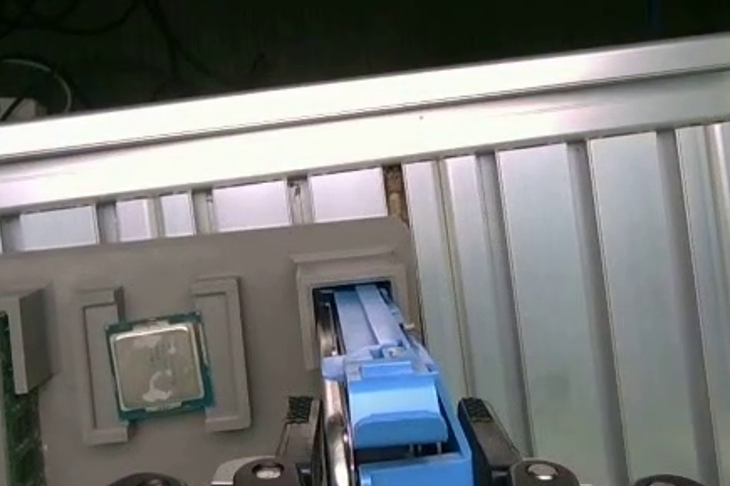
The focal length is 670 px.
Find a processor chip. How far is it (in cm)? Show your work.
Pixel: (158, 359)
Edges: (112, 373), (207, 359)
Apparent span = √((207 - 112)² + (373 - 359)²) = 96 px
True span ≈ 3.7 cm
Depth = focal length × true span / apparent span = 670 × 3.7 / 96 = 25.8 cm
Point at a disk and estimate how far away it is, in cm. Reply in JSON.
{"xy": [390, 423], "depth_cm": 11.8}
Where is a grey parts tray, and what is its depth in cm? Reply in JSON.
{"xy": [146, 265], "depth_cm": 26.7}
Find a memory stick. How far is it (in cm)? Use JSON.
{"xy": [14, 416], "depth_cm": 24.2}
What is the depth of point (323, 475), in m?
0.13
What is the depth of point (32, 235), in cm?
27.1
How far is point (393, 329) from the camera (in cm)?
17.0
